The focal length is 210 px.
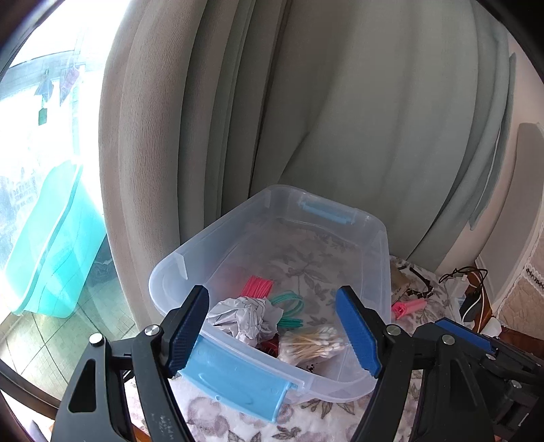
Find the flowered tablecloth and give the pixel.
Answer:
[218,418]

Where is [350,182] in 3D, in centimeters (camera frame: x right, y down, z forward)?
(17.1, -11.2, 41.8)

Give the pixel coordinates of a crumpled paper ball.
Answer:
(247, 318)

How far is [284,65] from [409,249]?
51.8 centimetres

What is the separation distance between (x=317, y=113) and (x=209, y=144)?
0.719 feet

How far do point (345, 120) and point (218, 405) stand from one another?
0.495 metres

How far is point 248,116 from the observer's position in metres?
0.380

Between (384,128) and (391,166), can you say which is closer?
(384,128)

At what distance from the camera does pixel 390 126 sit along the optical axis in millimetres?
319

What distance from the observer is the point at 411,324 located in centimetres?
29.6

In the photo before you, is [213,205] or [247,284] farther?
[213,205]

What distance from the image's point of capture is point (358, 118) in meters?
0.329

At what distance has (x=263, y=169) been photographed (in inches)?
18.65

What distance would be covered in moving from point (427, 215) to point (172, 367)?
0.508 metres

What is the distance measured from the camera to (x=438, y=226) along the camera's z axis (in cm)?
37.9

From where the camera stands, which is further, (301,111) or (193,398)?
(301,111)

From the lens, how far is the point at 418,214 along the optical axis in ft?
1.248

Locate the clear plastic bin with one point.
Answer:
(371,245)

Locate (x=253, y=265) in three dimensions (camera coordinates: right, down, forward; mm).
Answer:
(-32, 59, 390)

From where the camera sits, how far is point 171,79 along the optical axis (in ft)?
0.519
